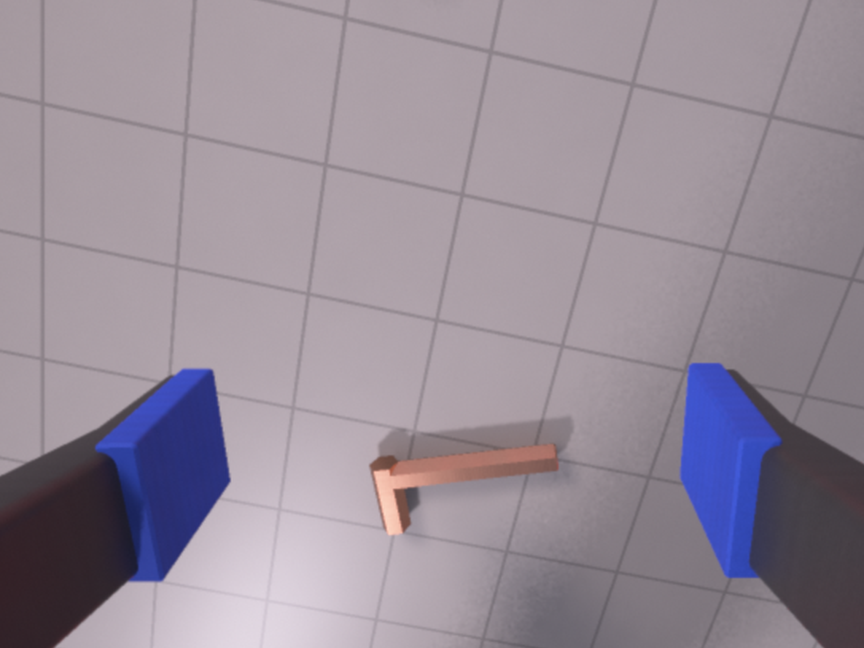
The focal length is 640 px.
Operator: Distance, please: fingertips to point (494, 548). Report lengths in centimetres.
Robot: approx. 11.4 cm
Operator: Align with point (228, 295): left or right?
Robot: left
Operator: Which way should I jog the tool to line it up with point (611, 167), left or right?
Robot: right
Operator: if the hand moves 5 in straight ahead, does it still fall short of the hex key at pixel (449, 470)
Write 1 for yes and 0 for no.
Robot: 0
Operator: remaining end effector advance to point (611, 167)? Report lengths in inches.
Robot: approx. 2.8 in
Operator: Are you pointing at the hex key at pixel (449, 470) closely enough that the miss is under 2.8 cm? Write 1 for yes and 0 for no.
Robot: 0
